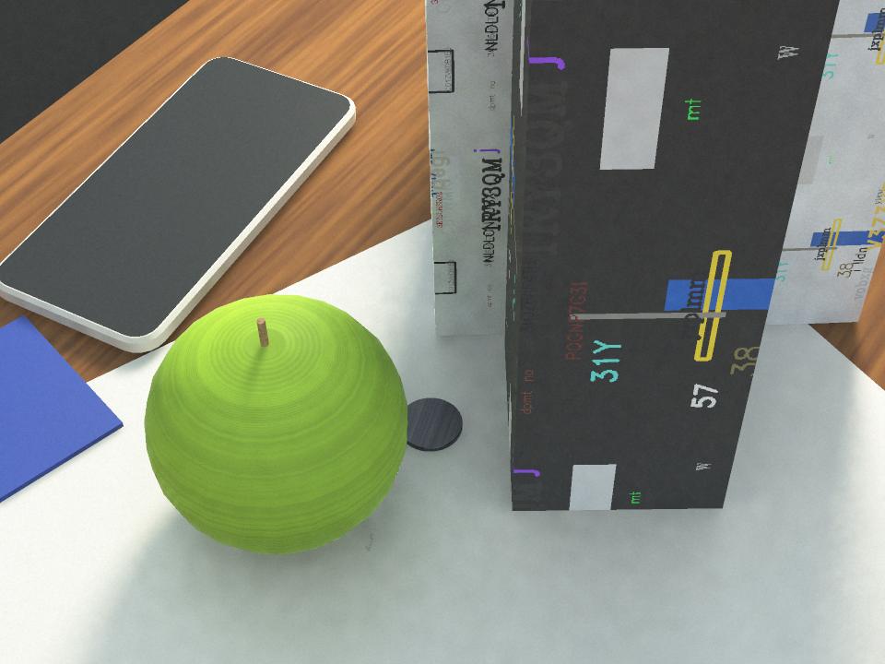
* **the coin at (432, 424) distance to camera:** 49.2 cm
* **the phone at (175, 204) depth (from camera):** 55.8 cm
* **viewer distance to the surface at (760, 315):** 39.8 cm
